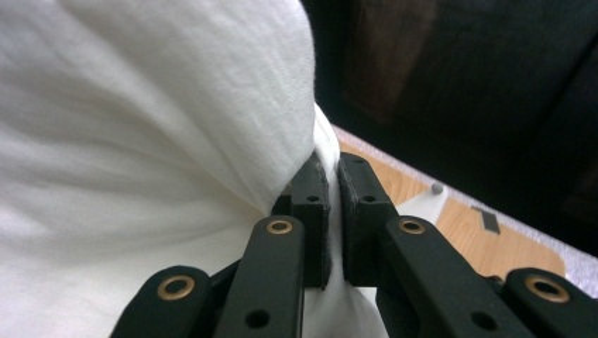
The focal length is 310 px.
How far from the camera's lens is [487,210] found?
44.8cm

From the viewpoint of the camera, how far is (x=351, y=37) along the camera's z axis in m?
1.213

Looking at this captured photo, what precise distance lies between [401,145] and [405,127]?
74 mm

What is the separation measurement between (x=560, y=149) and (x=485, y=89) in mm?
257

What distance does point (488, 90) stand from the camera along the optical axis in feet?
3.015

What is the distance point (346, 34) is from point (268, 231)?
1.304m

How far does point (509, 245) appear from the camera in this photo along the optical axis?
388 millimetres

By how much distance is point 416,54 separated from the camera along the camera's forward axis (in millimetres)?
1041

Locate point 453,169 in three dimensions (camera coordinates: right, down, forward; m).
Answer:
(0.540, 0.001, 1.068)

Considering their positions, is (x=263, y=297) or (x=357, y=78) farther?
(x=357, y=78)

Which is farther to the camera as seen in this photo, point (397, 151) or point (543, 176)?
point (397, 151)

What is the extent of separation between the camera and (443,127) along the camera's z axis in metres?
1.058

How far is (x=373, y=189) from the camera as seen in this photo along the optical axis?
0.084 metres

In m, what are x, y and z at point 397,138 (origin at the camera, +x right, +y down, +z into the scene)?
(0.384, -0.121, 1.201)

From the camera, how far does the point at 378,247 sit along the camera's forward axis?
0.257 feet

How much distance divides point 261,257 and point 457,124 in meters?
1.109

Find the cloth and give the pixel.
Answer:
[140, 140]

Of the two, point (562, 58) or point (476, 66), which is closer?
point (562, 58)
